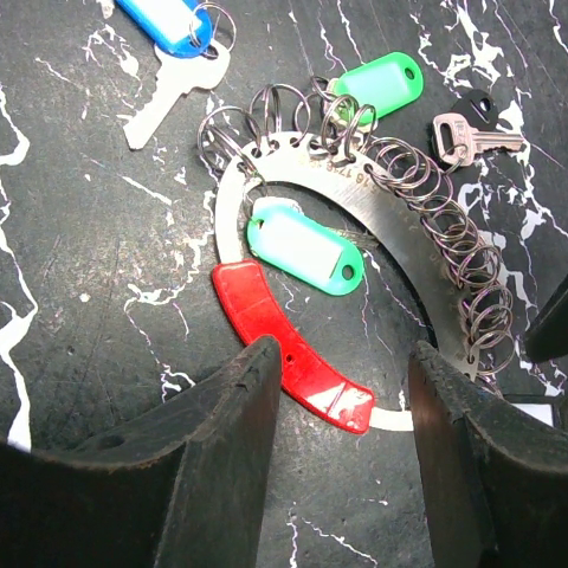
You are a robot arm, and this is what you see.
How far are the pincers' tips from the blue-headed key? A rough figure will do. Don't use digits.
thirteen centimetres
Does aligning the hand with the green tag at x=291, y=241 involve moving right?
no
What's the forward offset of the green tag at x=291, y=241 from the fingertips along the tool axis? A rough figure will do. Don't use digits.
five centimetres
